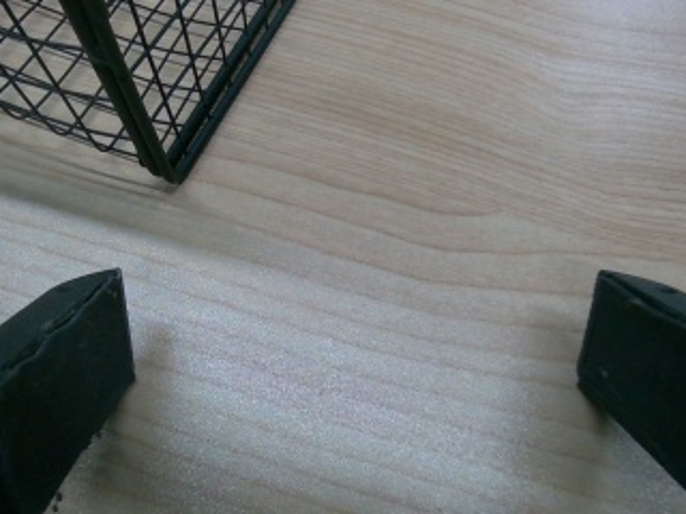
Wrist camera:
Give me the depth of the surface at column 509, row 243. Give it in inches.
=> Estimated at 4.4 in.
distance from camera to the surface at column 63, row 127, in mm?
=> I'd estimate 121 mm.
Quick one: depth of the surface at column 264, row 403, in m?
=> Roughly 0.093 m from the viewpoint.
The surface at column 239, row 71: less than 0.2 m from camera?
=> yes
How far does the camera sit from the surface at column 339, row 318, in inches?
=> It's roughly 4.0 in from the lens.
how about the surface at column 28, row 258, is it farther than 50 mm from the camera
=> yes
